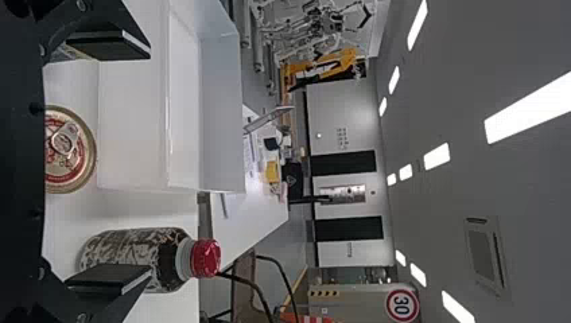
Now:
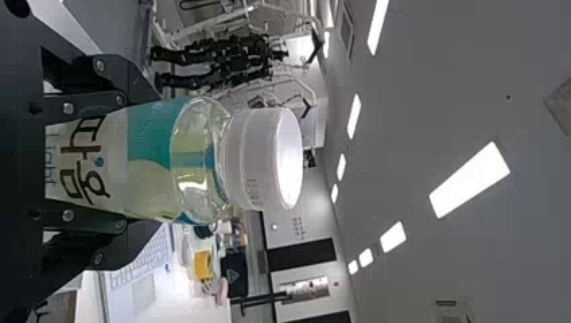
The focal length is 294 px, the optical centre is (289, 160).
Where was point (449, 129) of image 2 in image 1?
[526, 51]
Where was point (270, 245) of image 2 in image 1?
[313, 152]
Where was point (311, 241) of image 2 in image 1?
[354, 152]
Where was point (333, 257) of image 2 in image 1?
[373, 169]
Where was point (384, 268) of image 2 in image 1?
[423, 184]
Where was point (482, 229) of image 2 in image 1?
[533, 160]
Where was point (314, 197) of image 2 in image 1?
[360, 108]
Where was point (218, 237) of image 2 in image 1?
[280, 149]
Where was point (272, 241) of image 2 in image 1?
[316, 149]
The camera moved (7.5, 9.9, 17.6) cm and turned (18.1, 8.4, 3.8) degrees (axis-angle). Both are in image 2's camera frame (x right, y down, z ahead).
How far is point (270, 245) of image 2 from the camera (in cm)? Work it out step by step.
In image 1: (313, 152)
Lens distortion: small
Without the rotation = (313, 152) rotated by (-18.1, -8.4, -3.8) degrees = (272, 247)
Disparity in x = 272 − 270 = 2 px, too small to triangulate
Depth by eye ≈ 883.9 cm
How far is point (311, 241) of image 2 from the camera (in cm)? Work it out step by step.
In image 1: (354, 152)
Lens distortion: small
Without the rotation = (354, 152) rotated by (-18.1, -8.4, -3.8) degrees = (314, 244)
Disparity in x = 314 − 311 = 3 px, too small to triangulate
Depth by eye ≈ 903.3 cm
